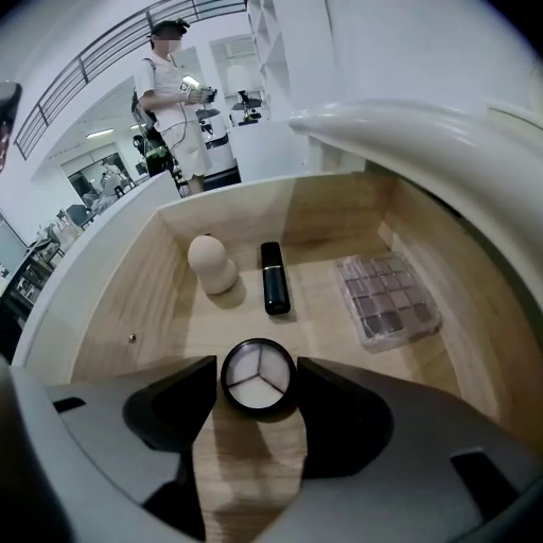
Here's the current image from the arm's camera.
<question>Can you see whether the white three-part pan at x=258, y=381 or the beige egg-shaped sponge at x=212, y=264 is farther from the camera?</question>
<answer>beige egg-shaped sponge</answer>
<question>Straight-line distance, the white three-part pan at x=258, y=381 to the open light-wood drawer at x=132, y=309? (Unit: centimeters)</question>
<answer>10.5</answer>
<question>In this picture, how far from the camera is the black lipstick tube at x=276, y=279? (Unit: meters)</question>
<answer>0.136</answer>
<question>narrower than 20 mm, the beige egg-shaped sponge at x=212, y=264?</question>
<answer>no</answer>
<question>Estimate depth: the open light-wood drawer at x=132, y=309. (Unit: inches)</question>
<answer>4.1</answer>
